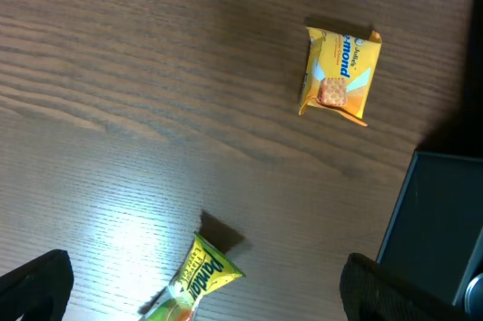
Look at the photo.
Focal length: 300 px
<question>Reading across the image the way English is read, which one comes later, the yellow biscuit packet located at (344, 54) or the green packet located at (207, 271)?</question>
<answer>the yellow biscuit packet</answer>
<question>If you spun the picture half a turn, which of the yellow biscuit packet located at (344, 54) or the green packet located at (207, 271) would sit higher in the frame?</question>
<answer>the green packet</answer>
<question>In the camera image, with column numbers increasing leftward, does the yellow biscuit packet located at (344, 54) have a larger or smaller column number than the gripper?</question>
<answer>smaller</answer>
